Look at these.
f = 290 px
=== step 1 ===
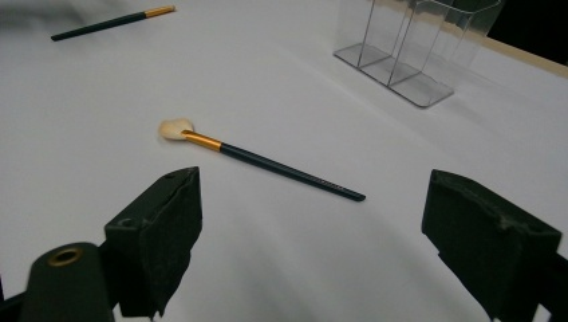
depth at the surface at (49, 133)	232 millimeters.
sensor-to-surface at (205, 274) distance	157 millimeters.
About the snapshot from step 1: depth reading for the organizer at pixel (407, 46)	253 millimeters.
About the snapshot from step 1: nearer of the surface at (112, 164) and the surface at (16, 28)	The surface at (112, 164).
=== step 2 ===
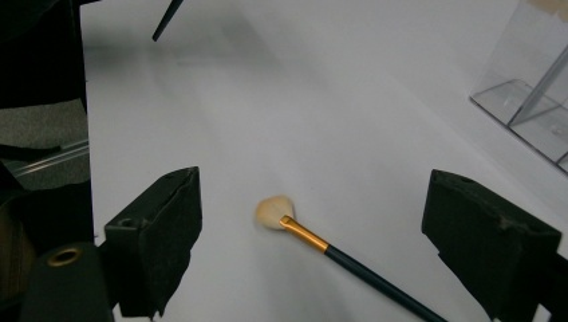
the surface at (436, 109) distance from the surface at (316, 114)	103 millimeters.
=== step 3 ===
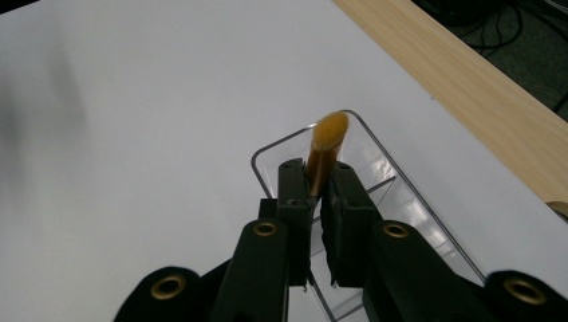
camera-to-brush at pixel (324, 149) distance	85 millimeters.
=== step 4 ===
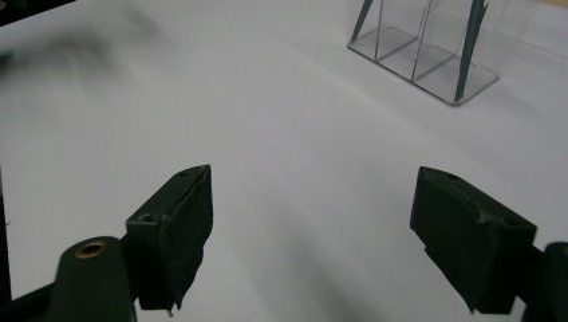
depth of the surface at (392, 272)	154 millimeters.
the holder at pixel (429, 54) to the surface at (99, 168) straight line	275 millimeters.
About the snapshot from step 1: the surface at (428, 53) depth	241 millimeters.
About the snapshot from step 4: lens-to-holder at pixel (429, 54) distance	214 millimeters.
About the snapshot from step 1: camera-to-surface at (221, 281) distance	155 millimeters.
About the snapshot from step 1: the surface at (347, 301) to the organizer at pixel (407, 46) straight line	215 millimeters.
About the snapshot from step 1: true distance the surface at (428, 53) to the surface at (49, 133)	316 millimeters.
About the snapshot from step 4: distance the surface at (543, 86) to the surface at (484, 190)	115 millimeters.
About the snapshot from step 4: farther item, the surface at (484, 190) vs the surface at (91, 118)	The surface at (91, 118).
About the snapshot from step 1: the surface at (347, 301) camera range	149 millimeters.
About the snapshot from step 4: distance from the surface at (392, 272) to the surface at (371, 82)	161 millimeters.
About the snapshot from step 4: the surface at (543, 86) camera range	220 millimeters.
